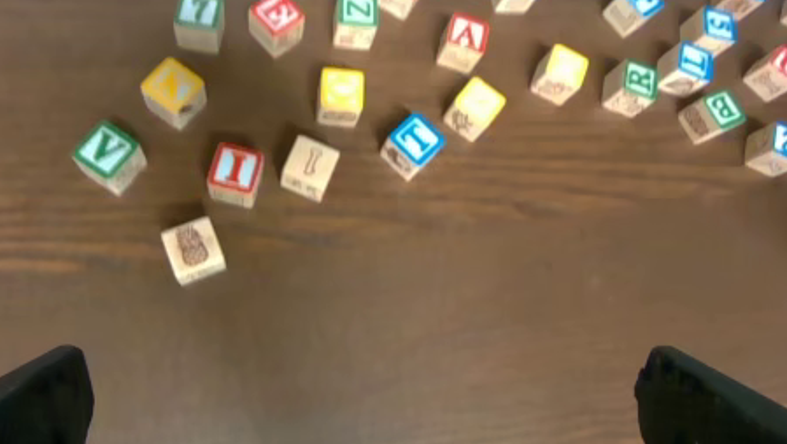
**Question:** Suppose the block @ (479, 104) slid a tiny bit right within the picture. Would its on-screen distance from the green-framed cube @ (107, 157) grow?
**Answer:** yes

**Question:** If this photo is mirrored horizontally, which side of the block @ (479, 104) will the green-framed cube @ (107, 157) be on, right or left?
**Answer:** right

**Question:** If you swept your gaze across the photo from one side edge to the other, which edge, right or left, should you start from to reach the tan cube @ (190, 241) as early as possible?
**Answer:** left

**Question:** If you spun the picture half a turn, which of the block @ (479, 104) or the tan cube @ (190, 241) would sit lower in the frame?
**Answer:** the block

